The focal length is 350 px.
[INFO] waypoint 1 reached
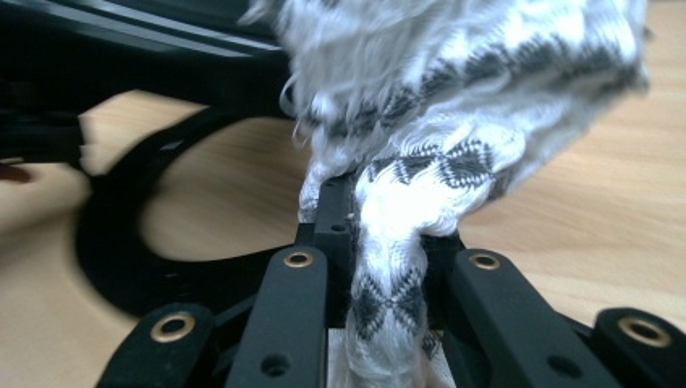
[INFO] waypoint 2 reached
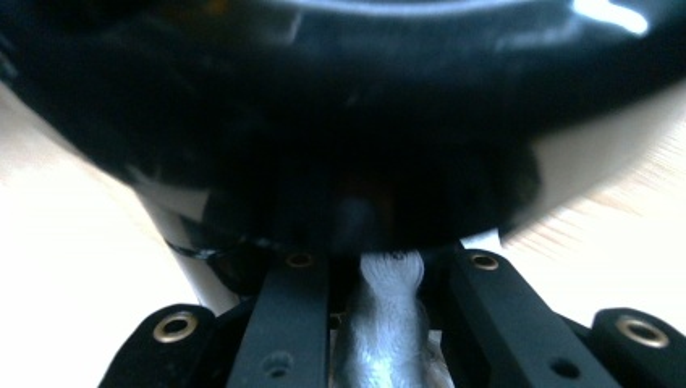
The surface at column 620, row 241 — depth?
Close to 149 mm.
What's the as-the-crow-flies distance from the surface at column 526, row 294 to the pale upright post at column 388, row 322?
~26 mm
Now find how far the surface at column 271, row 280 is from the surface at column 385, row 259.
About 25 mm, straight-line.
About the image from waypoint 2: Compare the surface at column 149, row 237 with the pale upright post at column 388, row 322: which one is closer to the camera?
The pale upright post at column 388, row 322.
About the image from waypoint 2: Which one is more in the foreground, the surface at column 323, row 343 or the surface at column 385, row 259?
The nearer one is the surface at column 323, row 343.
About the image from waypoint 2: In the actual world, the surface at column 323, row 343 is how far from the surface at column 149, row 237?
About 111 mm.
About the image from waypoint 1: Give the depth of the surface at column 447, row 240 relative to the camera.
Approximately 80 mm.
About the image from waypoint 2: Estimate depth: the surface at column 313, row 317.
57 mm or so.
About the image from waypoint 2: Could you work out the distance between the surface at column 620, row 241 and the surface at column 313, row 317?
~154 mm
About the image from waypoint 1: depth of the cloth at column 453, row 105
80 mm.
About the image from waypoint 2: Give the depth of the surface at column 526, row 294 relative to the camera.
Close to 63 mm.
